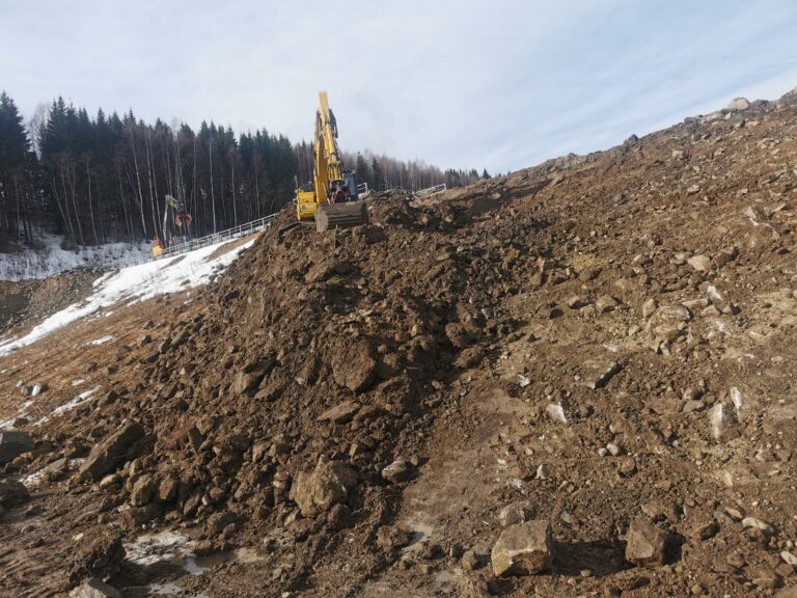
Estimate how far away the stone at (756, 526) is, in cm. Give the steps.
Opposite edges: (742, 519), (774, 533)
Real size ≈ 26.2 cm
Apparent size = √((774 − 742)² + (533 − 519)²) = 35 px
Focal length ≈ 490 px
Distance = focal length × real size ÷ apparent size = 490 × 26.2 ÷ 35 = 366.8 cm
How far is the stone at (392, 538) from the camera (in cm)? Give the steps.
Opposite edges: (376, 536), (412, 536)
Real size ≈ 33.7 cm
Apparent size = 412 − 376 = 36 px
Distance = focal length × real size ÷ apparent size = 490 × 33.7 ÷ 36 = 458.7 cm
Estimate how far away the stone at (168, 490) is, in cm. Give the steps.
Opposite edges: (168, 474), (168, 502)
Real size ≈ 32.2 cm
Apparent size = 502 − 474 = 28 px
Distance = focal length × real size ÷ apparent size = 490 × 32.2 ÷ 28 = 563.5 cm
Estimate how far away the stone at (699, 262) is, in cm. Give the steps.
Opposite edges: (687, 263), (712, 263)
Real size ≈ 35.2 cm
Apparent size = 712 − 687 = 25 px
Distance = focal length × real size ÷ apparent size = 490 × 35.2 ÷ 25 = 689.9 cm
